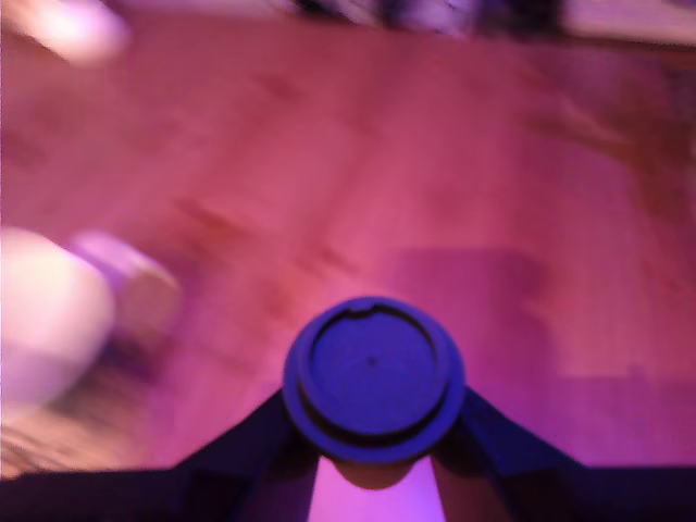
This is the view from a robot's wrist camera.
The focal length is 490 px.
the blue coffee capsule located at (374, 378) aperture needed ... 34 millimeters.
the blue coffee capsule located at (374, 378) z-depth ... 88 millimeters.
